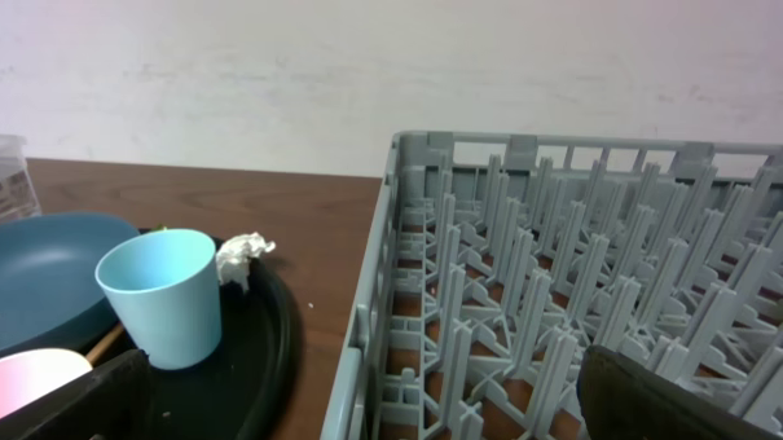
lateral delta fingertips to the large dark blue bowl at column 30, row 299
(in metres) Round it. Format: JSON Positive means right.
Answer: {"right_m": -0.30}
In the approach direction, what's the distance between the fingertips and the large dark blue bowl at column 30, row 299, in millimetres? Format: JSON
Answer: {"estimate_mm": 242}
